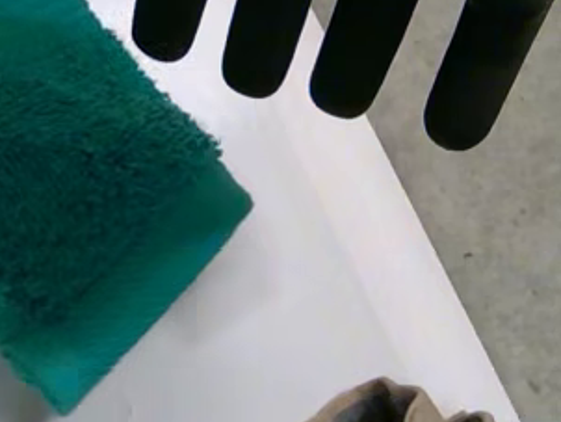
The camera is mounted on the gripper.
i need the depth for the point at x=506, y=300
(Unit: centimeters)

50.4 centimeters

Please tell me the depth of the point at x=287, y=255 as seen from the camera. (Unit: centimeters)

28.7 centimeters

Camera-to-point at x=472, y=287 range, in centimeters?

51.1 centimeters

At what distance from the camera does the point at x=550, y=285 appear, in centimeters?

49.3 centimeters

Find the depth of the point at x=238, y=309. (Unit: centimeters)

24.2 centimeters

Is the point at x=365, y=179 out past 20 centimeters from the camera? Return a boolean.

true

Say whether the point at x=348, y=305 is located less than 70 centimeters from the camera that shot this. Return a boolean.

true

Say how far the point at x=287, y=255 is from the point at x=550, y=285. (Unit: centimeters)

26.9 centimeters

